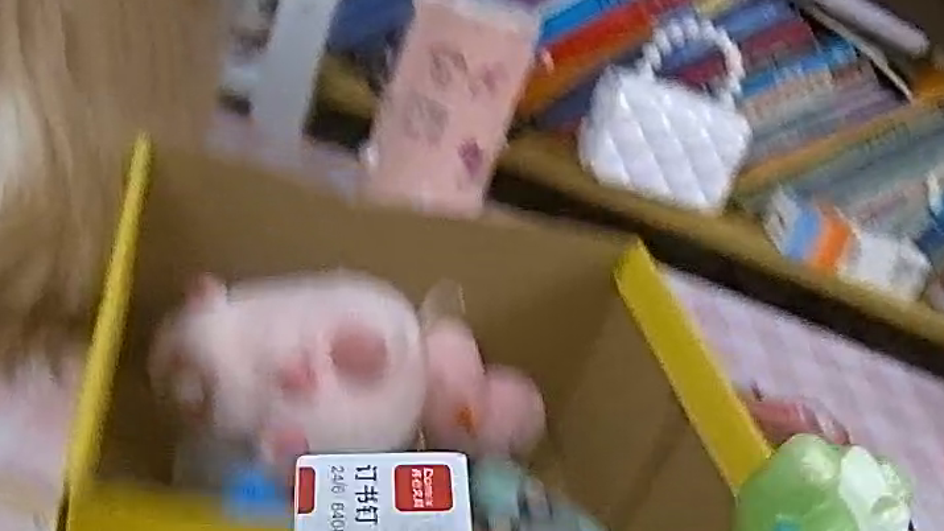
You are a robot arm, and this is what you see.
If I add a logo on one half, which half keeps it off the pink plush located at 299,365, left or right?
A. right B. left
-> A. right
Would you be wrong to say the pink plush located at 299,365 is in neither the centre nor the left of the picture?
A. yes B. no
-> A. yes
